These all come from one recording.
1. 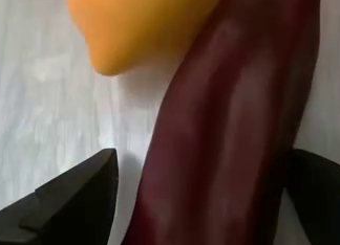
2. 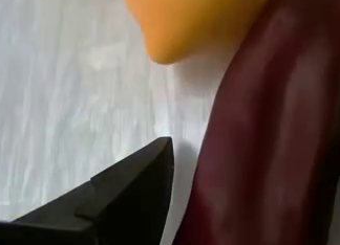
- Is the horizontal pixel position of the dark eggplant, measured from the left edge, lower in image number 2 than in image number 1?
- no
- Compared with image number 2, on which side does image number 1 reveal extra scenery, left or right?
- right
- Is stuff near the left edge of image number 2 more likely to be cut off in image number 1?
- yes
